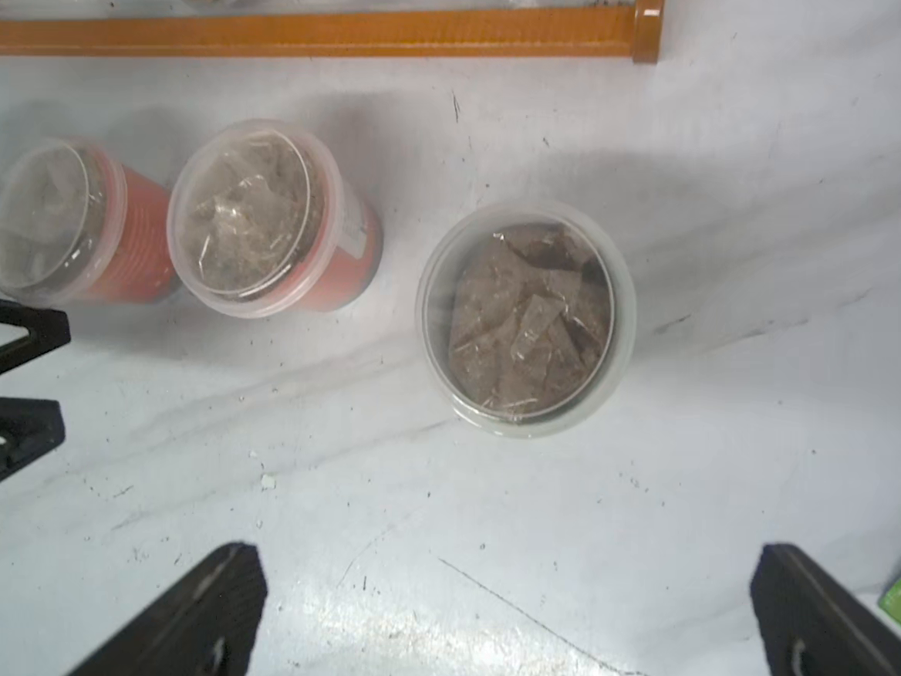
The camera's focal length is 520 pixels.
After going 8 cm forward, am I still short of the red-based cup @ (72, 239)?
Yes

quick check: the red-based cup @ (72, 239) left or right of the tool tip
Left

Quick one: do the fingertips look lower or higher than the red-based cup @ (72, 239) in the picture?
Lower

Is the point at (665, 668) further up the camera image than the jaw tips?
No

